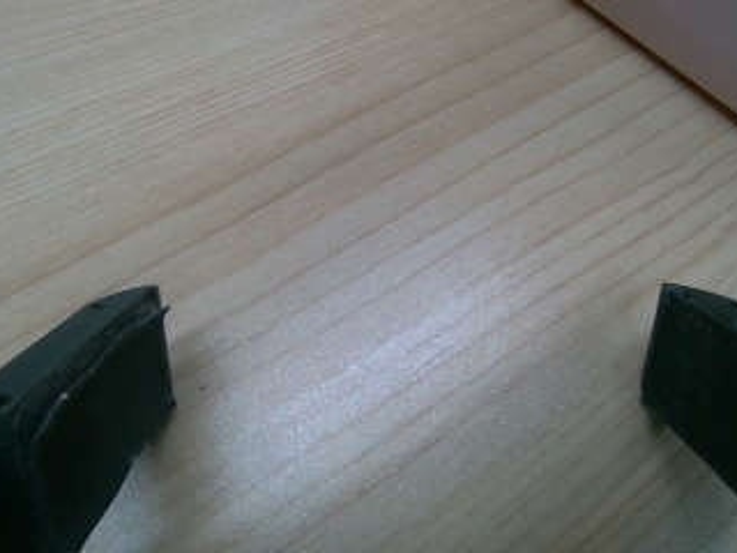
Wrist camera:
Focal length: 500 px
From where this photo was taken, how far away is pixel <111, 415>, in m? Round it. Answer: That's 0.07 meters.
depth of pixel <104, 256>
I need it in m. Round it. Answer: Close to 0.11 meters.
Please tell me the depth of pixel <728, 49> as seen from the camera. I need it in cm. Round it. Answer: Pixel <728, 49> sits about 13 centimeters away.
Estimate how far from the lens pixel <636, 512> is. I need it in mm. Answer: Its depth is about 93 millimeters.
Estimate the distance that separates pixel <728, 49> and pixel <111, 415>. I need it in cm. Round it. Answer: ~16 centimeters
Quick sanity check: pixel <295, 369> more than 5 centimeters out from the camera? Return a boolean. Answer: True
